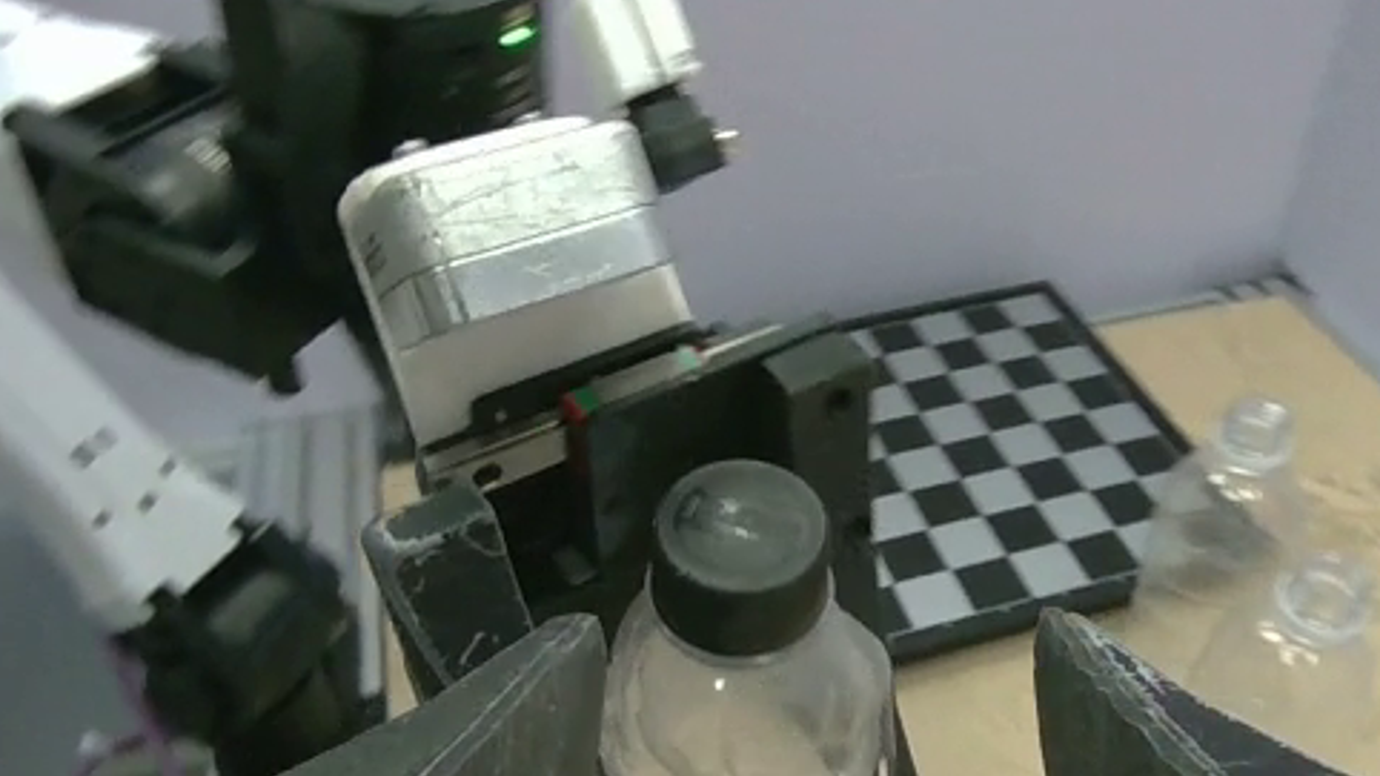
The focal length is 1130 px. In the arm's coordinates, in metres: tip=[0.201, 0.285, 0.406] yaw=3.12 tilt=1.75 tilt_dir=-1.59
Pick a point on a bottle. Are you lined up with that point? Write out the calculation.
Bottle: at (751, 691)
Going straight down, the gripper lands: below the image
Error right in the image ≈ -0.014 m
Error up in the image ≈ 0.029 m
Image right, in the arm's axes = (cos(yaw), sin(yaw)) = (cos(3.12), sin(3.12)) = (-1.000, 0.022)
Image up, in the arm's axes = (-sin(yaw), cos(yaw)) = (-0.022, -1.000)
Move = error right × image right + error up × image up = -0.014 × (-1.000, 0.022) + 0.029 × (-0.022, -1.000) = (0.013, -0.029) m
Target = tip + move = (0.201, 0.285) + (0.013, -0.029) = (0.214, 0.256) m
Distance to move = √(0.013² + (-0.029)²) = 0.032 m
Lined up (within 0.02 m)? 0.032 ≥ 0.02, so no
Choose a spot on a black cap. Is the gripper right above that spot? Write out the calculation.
Black cap: at (742, 528)
Going straight down, the gripper lands: below the image
Error right in the image ≈ -0.014 m
Error up in the image ≈ 0.041 m
Image right, in the arm's axes = (cos(yaw), sin(yaw)) = (cos(3.12), sin(3.12)) = (-1.000, 0.022)
Image up, in the arm's axes = (-sin(yaw), cos(yaw)) = (-0.022, -1.000)
Move = error right × image right + error up × image up = -0.014 × (-1.000, 0.022) + 0.041 × (-0.022, -1.000) = (0.013, -0.041) m
Target = tip + move = (0.201, 0.285) + (0.013, -0.041) = (0.214, 0.244) m
Distance to move = √(0.013² + (-0.041)²) = 0.043 m
Lined up (within 0.02 m)? 0.043 ≥ 0.02, so no
